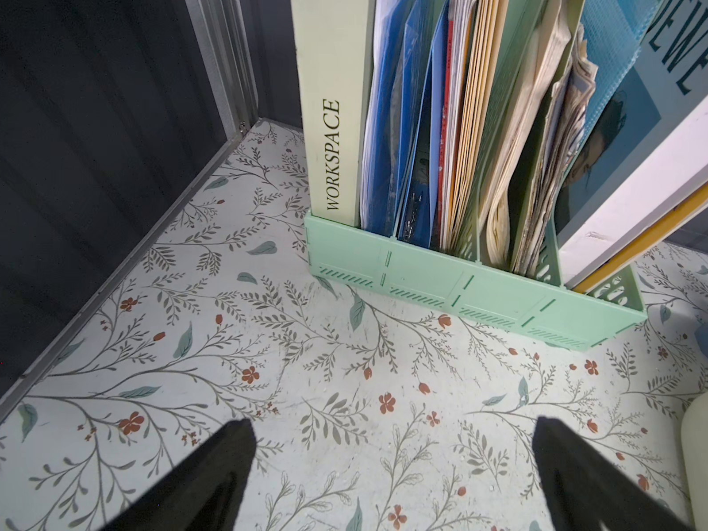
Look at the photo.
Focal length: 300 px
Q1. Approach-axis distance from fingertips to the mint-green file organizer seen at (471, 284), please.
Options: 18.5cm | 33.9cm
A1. 18.5cm

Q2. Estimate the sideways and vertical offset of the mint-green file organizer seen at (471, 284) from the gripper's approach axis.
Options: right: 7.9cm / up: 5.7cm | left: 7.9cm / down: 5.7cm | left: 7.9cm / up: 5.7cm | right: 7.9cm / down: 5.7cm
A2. right: 7.9cm / down: 5.7cm

